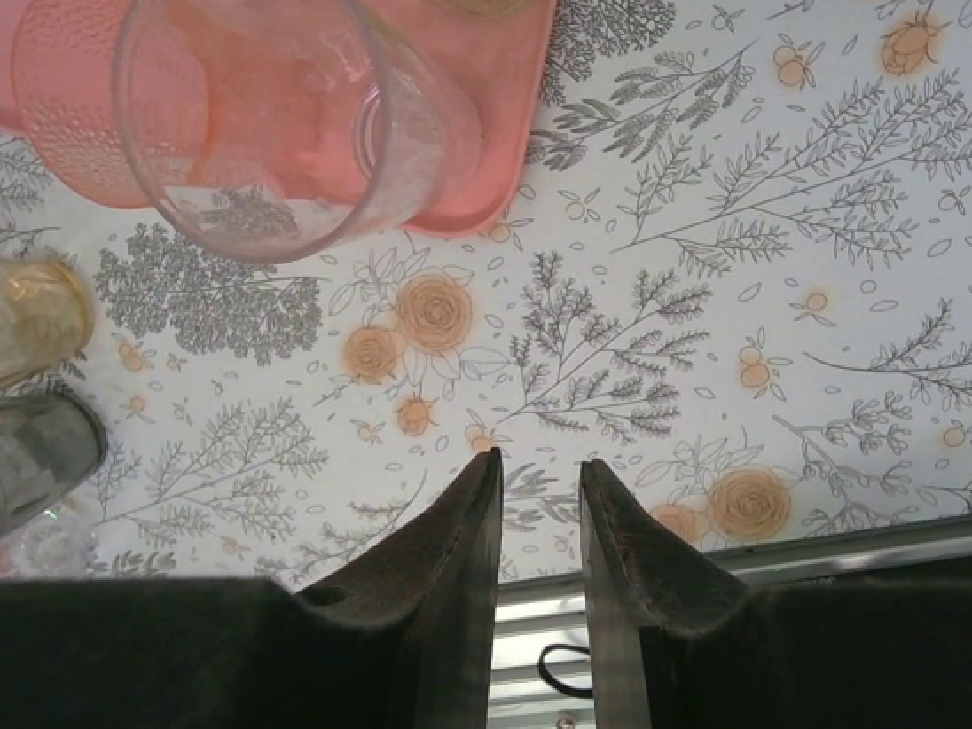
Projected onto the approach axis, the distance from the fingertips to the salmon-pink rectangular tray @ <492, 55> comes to 0.224 metres.
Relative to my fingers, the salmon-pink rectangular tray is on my left.
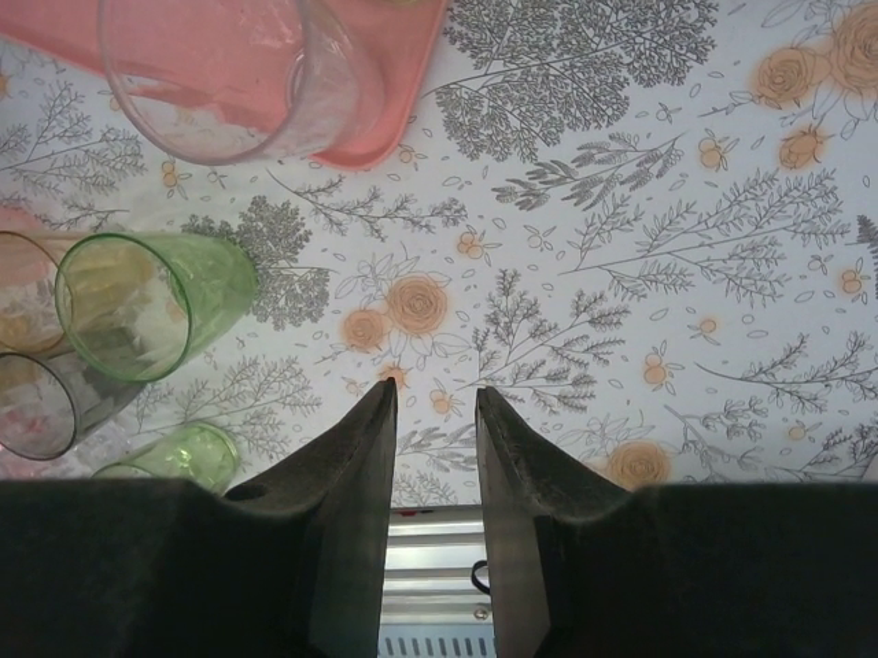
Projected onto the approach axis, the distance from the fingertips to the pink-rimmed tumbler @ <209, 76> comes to 0.173 metres.
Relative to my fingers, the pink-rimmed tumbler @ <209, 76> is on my left.
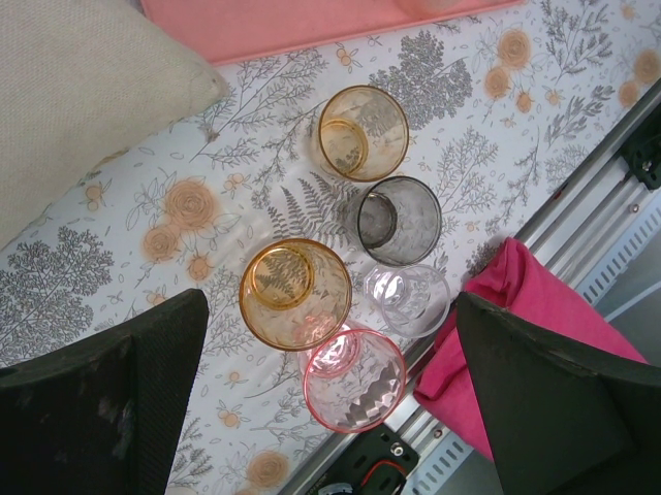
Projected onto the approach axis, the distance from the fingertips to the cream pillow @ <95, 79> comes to 0.144 metres.
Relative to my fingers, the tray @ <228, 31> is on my left.
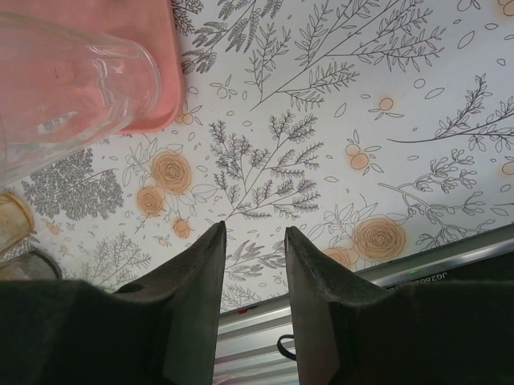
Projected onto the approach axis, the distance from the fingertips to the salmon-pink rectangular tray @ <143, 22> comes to 0.159 metres.
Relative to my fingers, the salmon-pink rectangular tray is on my left.
